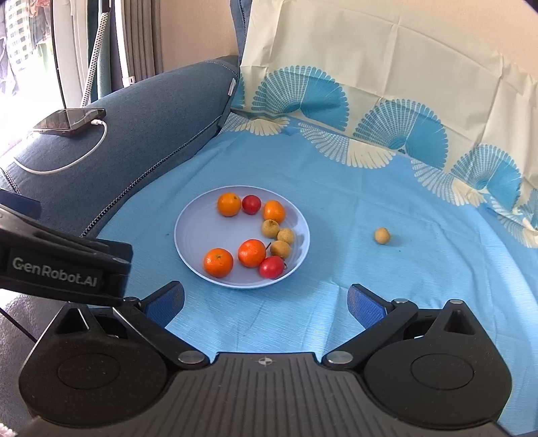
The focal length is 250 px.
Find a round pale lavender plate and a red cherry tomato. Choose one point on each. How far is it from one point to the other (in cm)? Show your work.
Round pale lavender plate: pixel (200, 229), depth: about 37.1 cm
Red cherry tomato: pixel (271, 267), depth: about 31.8 cm
Difference in the image plane: about 11.5 cm
Depth difference = 37.1 - 31.8 = 5.3 cm
Distance = sqrt(difference in the image plane^2 + depth difference^2) = sqrt(11.5^2 + 5.3^2) = 12.7 cm
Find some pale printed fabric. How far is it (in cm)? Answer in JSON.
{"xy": [382, 73], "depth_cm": 49.5}
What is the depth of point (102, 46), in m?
0.542
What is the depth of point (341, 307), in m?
0.307
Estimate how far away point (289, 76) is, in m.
0.570
